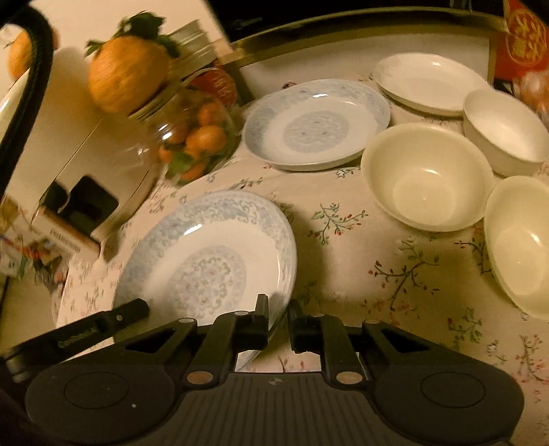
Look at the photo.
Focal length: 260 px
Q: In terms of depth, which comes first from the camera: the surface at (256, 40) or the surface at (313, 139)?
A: the surface at (313, 139)
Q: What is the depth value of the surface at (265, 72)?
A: 35.7 cm
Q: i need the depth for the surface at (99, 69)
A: 17.2 cm
